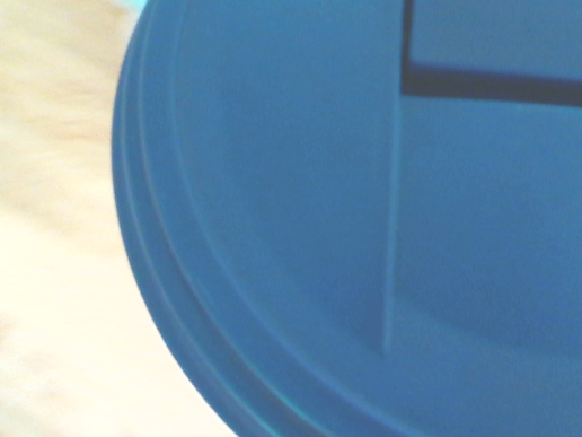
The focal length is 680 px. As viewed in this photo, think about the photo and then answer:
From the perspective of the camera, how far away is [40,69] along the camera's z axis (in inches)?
18.13

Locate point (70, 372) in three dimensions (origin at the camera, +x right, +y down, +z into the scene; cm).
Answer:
(-13.5, 9.4, 42.8)

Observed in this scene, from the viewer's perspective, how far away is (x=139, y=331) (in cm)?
43.5

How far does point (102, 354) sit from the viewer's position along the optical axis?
43.1cm

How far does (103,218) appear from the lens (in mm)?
445

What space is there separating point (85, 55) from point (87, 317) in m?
0.17

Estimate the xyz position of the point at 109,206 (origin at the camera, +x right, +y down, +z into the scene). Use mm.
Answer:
(-117, -8, 447)

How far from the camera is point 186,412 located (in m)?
0.43

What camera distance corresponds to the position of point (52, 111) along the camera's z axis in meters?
0.46

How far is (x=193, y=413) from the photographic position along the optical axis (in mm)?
430

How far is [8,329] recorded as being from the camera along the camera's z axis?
0.43 metres

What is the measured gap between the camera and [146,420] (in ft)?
1.40

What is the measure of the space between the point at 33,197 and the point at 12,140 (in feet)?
0.13

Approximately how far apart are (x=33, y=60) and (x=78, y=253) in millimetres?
134

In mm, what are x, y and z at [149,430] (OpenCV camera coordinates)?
(-86, 130, 426)

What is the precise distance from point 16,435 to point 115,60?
0.801ft

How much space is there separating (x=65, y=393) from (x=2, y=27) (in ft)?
0.80

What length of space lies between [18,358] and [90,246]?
7.9cm
